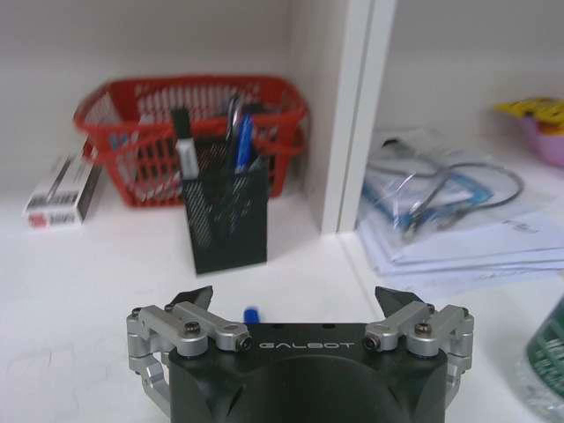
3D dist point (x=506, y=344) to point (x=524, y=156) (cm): 41.2
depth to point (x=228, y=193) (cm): 29.3
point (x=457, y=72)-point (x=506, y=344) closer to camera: point (x=506, y=344)
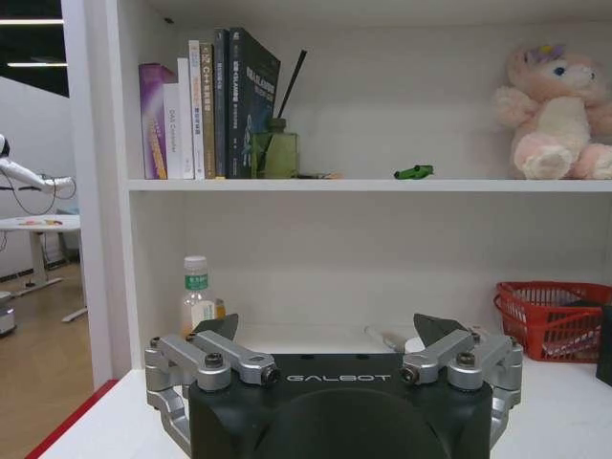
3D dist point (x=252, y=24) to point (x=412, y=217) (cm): 54.6
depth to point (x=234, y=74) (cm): 65.6
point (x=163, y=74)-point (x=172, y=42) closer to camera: point (x=163, y=74)
